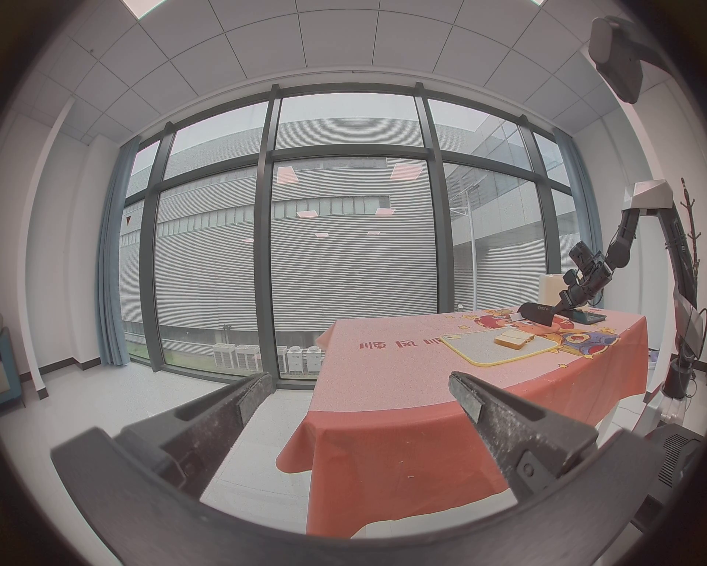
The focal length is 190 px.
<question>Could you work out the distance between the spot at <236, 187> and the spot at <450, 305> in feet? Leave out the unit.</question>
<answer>6.8</answer>
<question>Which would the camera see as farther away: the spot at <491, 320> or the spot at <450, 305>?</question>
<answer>spot at <450, 305></answer>
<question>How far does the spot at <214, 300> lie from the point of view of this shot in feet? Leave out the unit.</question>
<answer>4.9</answer>
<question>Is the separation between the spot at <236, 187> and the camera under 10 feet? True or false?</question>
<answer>True</answer>
